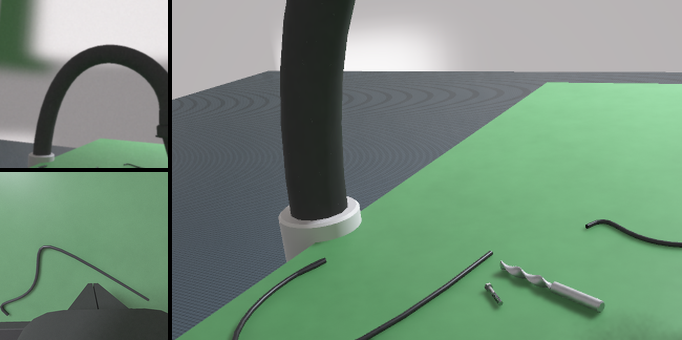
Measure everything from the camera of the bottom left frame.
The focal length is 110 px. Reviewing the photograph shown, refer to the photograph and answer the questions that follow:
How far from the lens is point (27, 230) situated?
0.527 ft

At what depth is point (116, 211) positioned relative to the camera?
6.18 inches

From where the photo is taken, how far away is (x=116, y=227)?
163 mm

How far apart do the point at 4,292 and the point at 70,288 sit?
116 mm

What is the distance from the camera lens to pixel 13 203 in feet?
0.493

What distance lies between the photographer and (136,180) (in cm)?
14.7

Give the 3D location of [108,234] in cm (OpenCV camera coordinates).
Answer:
(3.8, -3.3, 16.6)

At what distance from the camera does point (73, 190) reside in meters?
0.148

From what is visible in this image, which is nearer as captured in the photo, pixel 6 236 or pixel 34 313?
pixel 6 236

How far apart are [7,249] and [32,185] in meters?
0.102

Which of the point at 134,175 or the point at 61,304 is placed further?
the point at 61,304

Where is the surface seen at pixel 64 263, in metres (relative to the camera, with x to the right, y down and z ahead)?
(-0.031, 0.013, 0.176)

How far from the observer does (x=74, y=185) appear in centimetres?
14.7

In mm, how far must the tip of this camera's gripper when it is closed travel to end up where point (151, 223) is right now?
129

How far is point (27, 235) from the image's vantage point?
0.533 ft

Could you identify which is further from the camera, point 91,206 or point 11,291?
point 11,291

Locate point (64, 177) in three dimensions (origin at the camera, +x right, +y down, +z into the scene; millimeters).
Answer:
(-27, -106, 144)

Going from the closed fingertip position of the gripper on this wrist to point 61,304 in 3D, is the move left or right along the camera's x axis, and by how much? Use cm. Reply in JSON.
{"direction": "left", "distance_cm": 5.1}

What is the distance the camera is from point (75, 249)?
0.170 m

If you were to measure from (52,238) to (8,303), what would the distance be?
0.478 ft

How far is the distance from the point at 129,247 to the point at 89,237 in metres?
0.066

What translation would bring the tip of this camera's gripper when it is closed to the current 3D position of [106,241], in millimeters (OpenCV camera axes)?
(24, -60, 36)

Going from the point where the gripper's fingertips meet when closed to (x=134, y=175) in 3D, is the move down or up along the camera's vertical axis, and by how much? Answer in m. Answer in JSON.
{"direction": "up", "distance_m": 0.147}

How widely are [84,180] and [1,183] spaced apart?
0.112 m

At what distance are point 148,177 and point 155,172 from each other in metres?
0.011
